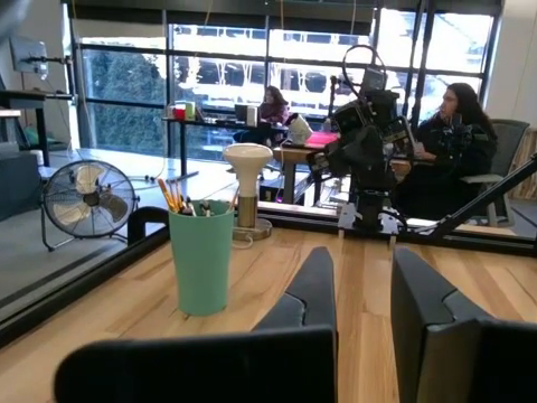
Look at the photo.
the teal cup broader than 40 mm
Yes
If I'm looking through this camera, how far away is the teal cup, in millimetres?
417
